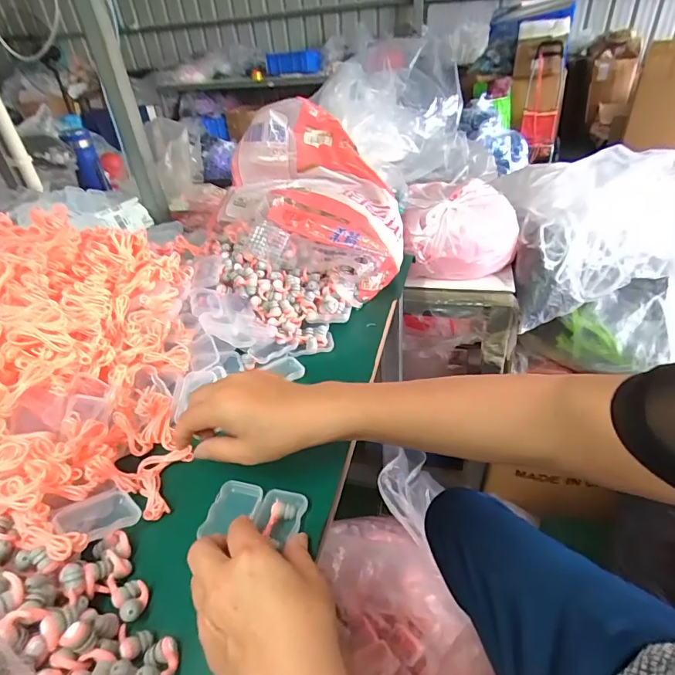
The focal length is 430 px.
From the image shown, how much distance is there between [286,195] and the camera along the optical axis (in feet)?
1.924

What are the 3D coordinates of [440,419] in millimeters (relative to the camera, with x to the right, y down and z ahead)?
(80, 64, 336)

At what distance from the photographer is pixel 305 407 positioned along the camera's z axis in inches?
13.04

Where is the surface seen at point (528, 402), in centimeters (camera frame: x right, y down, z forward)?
(14.6, 5.0, 33.3)

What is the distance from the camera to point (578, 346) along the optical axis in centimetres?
83.5

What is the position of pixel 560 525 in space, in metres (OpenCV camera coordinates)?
(0.461, 0.389, 0.900)

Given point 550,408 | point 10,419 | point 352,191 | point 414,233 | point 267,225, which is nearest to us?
point 550,408

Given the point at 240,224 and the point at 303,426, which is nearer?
the point at 303,426

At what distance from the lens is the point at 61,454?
349 mm

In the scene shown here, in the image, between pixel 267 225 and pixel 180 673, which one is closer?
pixel 180 673

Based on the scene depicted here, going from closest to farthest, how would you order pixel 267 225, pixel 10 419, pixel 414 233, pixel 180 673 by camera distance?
pixel 180 673 → pixel 10 419 → pixel 267 225 → pixel 414 233

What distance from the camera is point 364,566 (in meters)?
0.734

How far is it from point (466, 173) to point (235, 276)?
61.4 cm

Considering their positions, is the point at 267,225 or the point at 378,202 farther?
the point at 378,202

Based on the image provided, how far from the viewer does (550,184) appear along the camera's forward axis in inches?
32.16

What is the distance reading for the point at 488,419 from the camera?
0.335 metres

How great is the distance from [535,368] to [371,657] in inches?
23.93

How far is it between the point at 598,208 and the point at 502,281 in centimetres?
20.0

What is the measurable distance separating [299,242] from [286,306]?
0.103m

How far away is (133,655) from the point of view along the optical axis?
0.887ft

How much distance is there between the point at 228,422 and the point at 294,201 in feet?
1.182

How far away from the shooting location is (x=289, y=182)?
2.210 feet

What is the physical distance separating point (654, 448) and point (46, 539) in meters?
0.416
